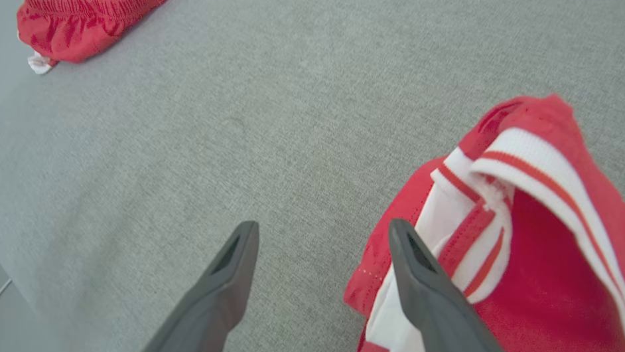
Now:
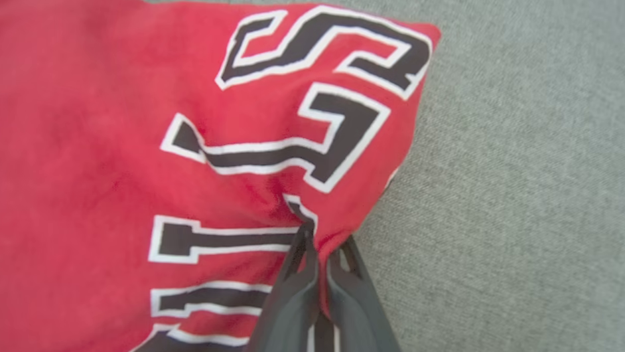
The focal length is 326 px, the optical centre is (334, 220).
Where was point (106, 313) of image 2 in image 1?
out of view
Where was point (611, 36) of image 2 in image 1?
out of view
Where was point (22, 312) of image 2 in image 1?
out of view
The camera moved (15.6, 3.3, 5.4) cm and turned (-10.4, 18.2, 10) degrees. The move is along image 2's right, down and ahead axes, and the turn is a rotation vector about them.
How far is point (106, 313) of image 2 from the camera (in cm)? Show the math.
In image 1: out of view, so can't triangulate
Depth by eye ≈ 10.4 cm
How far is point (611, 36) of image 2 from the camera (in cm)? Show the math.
In image 1: out of view, so can't triangulate
Depth by eye ≈ 13.9 cm
